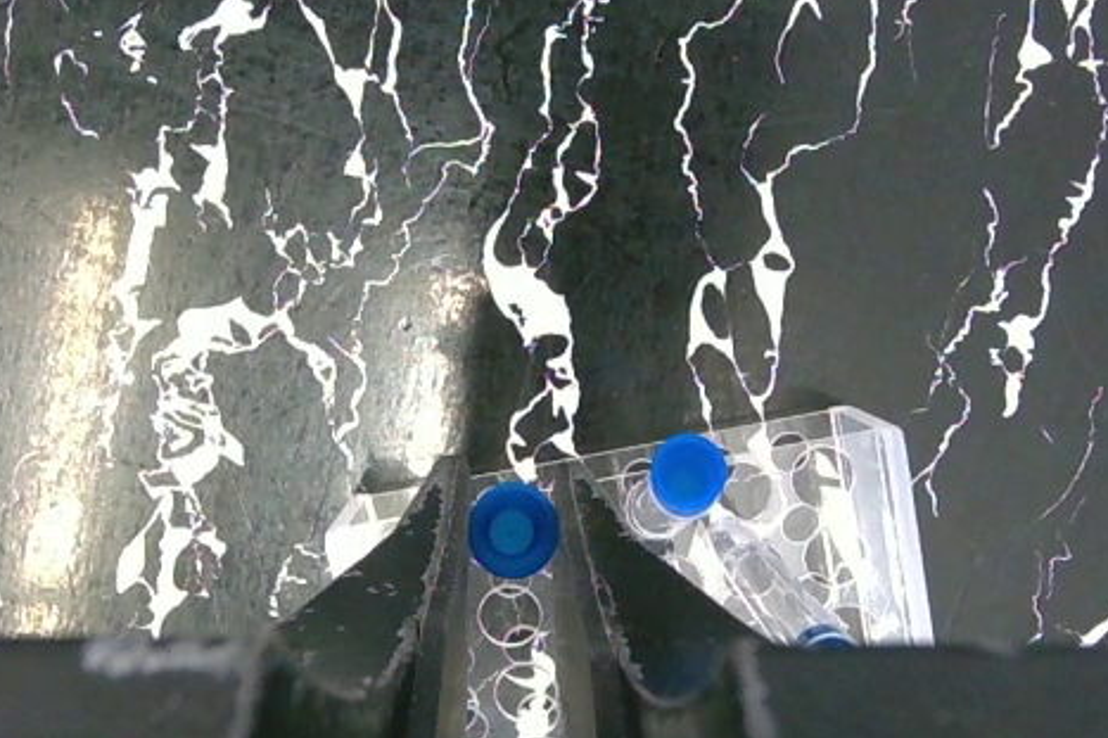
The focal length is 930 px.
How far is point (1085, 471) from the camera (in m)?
0.244
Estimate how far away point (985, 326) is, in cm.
24.0
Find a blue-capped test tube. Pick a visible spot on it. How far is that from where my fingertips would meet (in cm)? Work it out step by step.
Where the fingertips would meet: at (513, 480), depth: about 14.9 cm
Blue-capped test tube: at (513, 532), depth: about 12.7 cm
Forward = object depth - fingertip depth = 12.7 - 14.9 = -2.2 cm
Right of the fingertips: about 0.0 cm
Down from the fingertips: about 0.4 cm
Distance = sqrt(forward^2 + right^2 + down^2) = sqrt((-2.2)^2 + 0.0^2 + 0.4^2) = 2.2 cm
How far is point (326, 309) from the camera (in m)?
0.241
